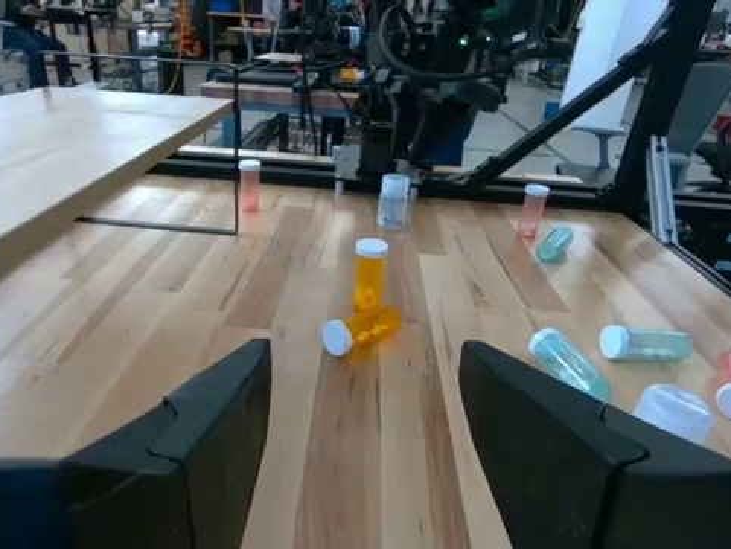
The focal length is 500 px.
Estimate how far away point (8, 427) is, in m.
0.294
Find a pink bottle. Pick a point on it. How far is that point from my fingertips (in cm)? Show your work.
Where the fingertips would meet: at (376, 365), depth: about 11.0 cm
Pink bottle: at (247, 165), depth: about 61.7 cm
Ahead = object depth - fingertip depth = 61.7 - 11.0 = 50.7 cm
Right of the fingertips: about -11.4 cm
Down from the fingertips: about -16.0 cm
Straight-line distance = sqrt(ahead^2 + right^2 + down^2) = sqrt(50.7^2 + (-11.4)^2 + (-16.0)^2) = 54.4 cm
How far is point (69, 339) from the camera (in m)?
0.375
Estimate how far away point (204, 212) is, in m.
0.629
